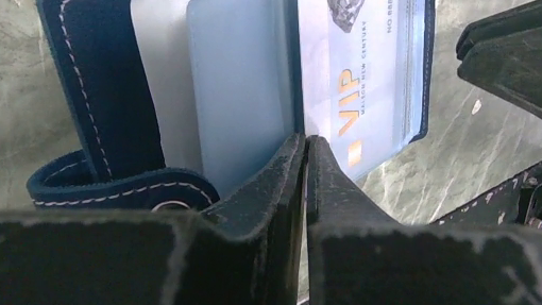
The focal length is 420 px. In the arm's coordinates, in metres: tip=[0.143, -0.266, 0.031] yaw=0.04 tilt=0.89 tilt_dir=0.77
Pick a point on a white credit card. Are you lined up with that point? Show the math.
White credit card: pixel (349, 5)
Spot straight below the gripper: (288, 129)
Error right in the image: about 0.014 m
Error up in the image: about 0.048 m
Image right, in the arm's axes = (cos(yaw), sin(yaw)) = (cos(0.04), sin(0.04)) = (0.999, 0.040)
Image up, in the arm's axes = (-sin(yaw), cos(yaw)) = (-0.040, 0.999)
Move = error right * image right + error up * image up = 0.014 * (0.999, 0.040) + 0.048 * (-0.040, 0.999) = (0.012, 0.049) m
New position = tip + move = (0.143, -0.266) + (0.012, 0.049) = (0.155, -0.217) m
Length of the move = sqrt(0.012^2 + 0.049^2) = 0.050 m
Lined up (within 0.02 m)? 0.050 >= 0.02, so no
